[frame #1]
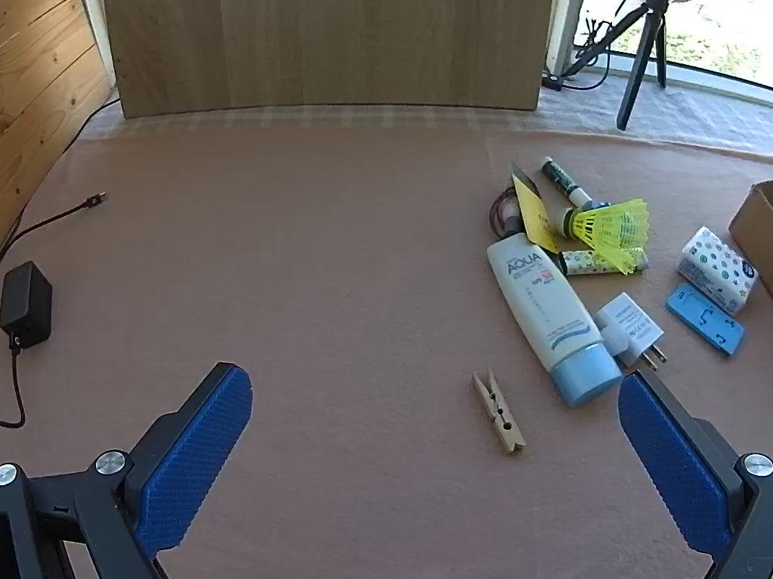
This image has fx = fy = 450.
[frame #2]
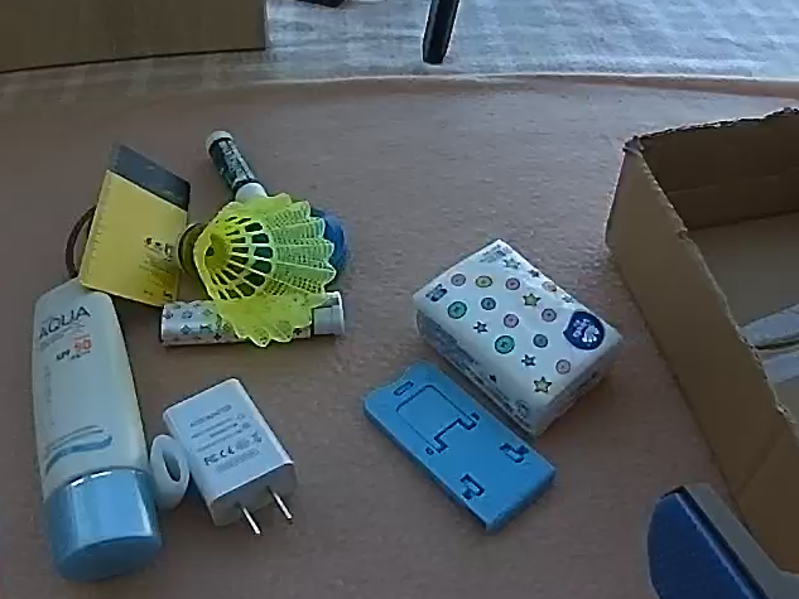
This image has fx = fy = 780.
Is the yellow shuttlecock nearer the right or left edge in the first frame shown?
Right

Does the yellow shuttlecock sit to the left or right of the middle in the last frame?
Left

